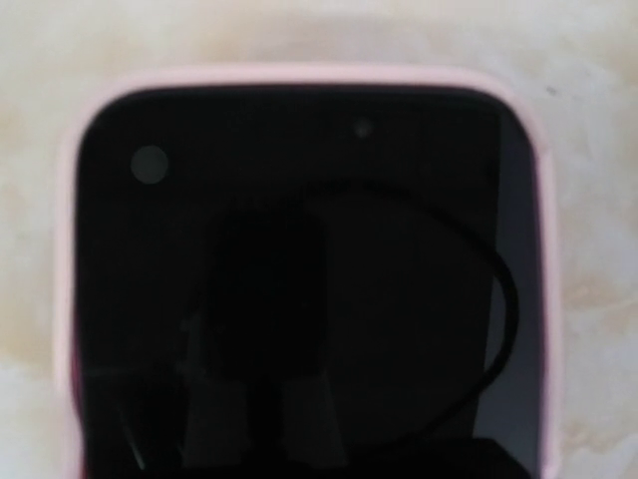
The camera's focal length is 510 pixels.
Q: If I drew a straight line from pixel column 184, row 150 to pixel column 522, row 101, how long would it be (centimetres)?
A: 8.6 centimeters
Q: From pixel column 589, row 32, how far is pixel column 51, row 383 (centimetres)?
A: 16.9 centimeters
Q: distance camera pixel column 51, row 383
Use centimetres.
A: 10.0 centimeters
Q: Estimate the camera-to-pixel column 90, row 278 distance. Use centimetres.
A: 10.7 centimeters
